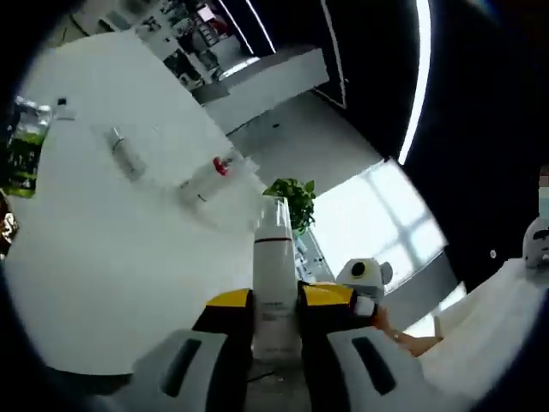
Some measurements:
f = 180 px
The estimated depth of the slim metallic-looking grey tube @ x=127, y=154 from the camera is 0.23 m.
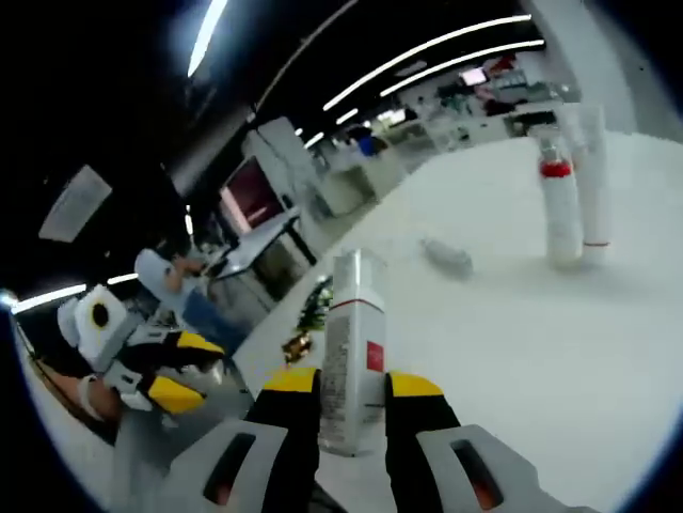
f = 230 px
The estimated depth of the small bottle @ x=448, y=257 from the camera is 0.30 m.
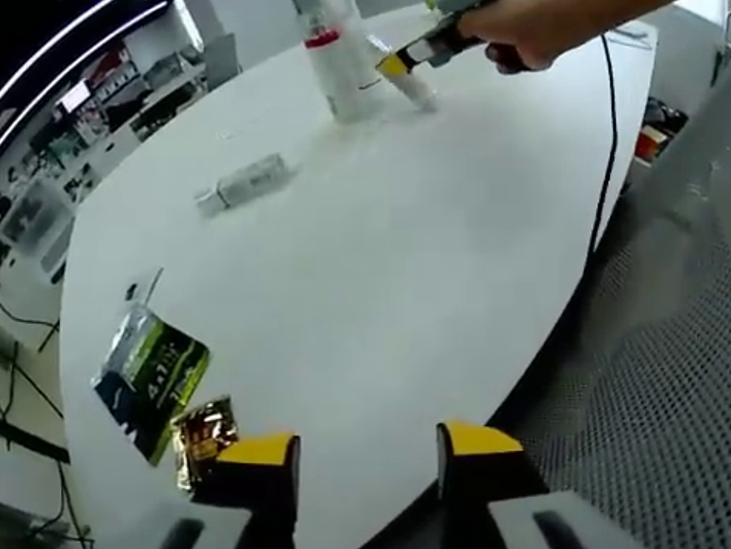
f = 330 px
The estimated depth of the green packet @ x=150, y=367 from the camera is 0.24 m.
